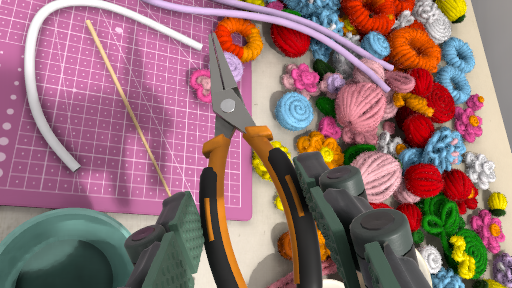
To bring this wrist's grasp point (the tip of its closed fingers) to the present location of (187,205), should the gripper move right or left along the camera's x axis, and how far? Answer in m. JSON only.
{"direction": "left", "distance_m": 0.027}

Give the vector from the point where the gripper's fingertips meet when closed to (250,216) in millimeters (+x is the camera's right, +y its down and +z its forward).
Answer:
(-2, 30, 162)

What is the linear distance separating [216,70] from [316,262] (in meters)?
0.114

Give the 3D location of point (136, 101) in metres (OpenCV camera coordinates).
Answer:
(-0.097, -0.034, 0.319)

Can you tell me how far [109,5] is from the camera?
12.95 inches

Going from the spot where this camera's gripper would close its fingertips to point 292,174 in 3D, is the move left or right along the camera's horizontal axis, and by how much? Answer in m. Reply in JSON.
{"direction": "right", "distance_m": 0.020}

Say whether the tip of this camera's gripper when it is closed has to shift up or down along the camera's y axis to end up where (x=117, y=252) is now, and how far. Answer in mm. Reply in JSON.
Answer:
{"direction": "down", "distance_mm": 36}

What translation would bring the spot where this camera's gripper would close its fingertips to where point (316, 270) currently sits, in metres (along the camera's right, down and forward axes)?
(0.029, 0.024, 0.002)

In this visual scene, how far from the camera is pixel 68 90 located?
0.299 metres

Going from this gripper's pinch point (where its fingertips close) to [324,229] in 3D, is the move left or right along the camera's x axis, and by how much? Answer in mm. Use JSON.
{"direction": "right", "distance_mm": 25}

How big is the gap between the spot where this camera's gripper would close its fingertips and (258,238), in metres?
0.170

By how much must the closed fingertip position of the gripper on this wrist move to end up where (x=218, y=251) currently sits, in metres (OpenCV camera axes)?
(-0.014, 0.018, 0.011)

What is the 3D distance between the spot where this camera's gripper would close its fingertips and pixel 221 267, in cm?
2.9

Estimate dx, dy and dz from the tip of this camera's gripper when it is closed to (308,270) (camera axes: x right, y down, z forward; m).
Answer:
(0.025, 0.024, 0.001)

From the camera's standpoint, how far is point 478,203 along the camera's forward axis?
46.3 cm

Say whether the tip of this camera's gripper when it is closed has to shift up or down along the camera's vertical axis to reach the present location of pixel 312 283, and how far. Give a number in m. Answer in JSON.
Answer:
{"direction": "down", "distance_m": 0.029}

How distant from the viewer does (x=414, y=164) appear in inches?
15.34

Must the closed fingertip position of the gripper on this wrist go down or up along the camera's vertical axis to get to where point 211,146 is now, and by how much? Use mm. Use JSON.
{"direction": "up", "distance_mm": 29}
